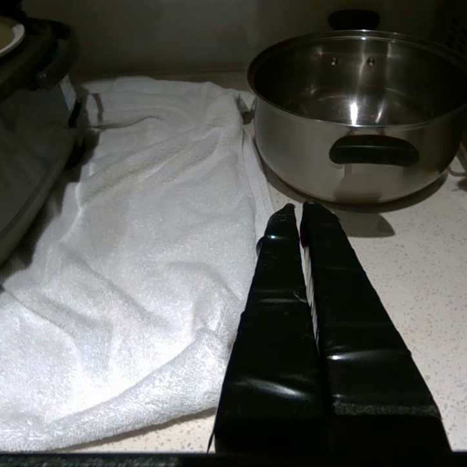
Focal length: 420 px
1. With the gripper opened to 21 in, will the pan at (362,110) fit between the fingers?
Yep
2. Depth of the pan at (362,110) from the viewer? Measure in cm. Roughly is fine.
56 cm
